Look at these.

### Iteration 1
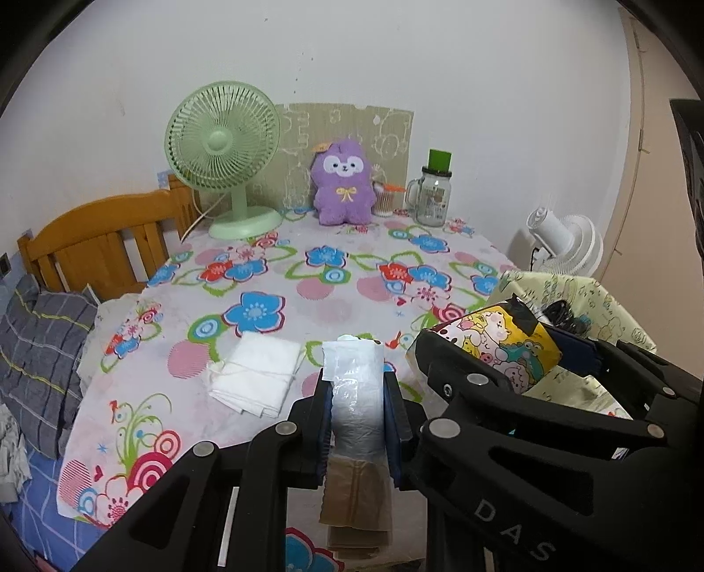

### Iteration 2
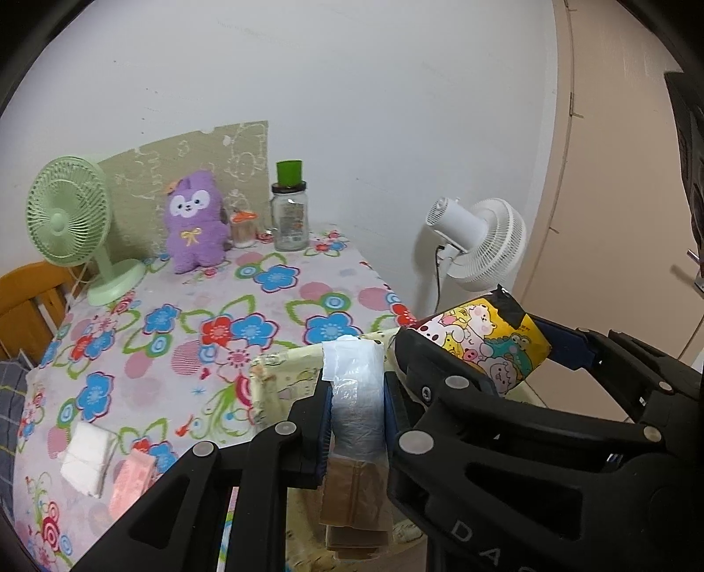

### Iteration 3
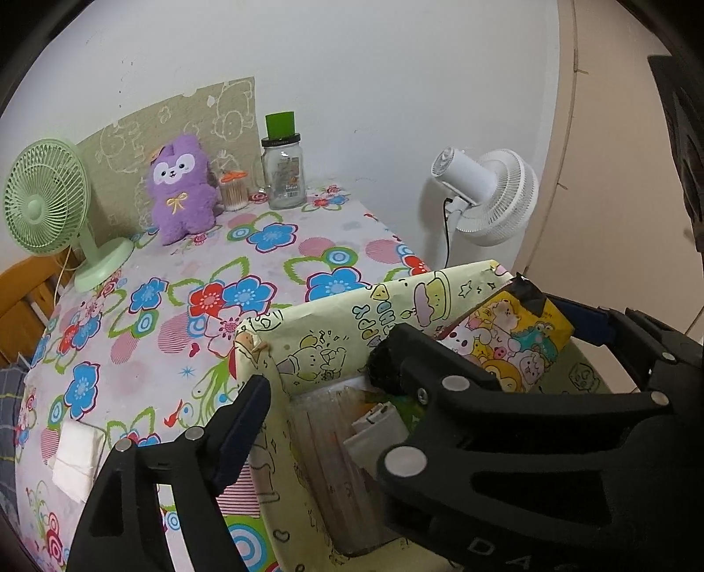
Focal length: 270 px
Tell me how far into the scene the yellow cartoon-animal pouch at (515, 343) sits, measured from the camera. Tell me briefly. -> Roughly 11.3 cm from the viewpoint.
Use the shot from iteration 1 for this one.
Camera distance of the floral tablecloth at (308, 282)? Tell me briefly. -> The depth is 39.0 cm.
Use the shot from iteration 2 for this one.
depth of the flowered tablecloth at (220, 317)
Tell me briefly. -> I'd estimate 37.6 cm.
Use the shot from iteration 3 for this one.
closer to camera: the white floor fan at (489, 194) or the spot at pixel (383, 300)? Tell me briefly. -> the spot at pixel (383, 300)
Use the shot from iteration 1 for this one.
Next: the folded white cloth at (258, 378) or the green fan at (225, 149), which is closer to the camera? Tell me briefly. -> That's the folded white cloth.
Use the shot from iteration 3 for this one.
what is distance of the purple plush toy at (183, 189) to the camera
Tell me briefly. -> 38.3 cm or so.
